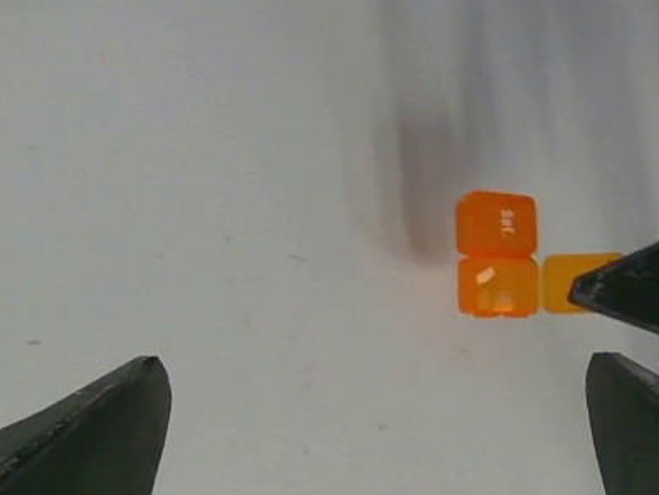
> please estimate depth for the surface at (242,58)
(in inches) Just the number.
12.9
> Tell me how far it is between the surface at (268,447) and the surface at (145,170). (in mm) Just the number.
123
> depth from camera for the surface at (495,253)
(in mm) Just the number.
336
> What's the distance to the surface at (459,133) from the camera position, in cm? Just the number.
39.9
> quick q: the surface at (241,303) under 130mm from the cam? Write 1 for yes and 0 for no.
0
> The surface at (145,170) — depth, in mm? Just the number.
293
